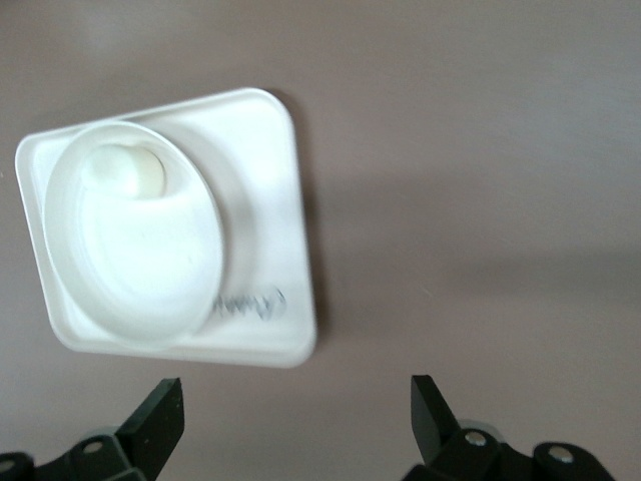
- Depth to point (x=617, y=292), please. In cm, please. Tell me briefly.
- 24.4 cm.
- point (x=165, y=413) or point (x=411, y=180) nearer to camera
Tell me briefly.
- Point (x=165, y=413) sits closer.
- distance from camera to point (x=430, y=360)? In cm, please. Tell me briefly.
- About 29.4 cm from the camera.
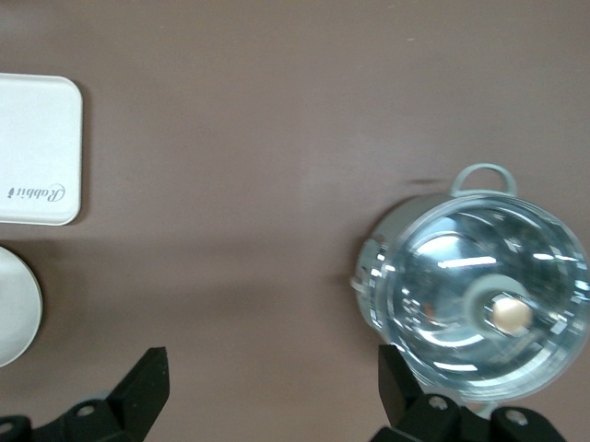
- Depth to point (x=514, y=145), please. In cm, please. Tell me briefly.
- 52.4 cm.
- distance from camera to point (x=59, y=224)? In cm, please. Tell me briefly.
- About 53.5 cm from the camera.
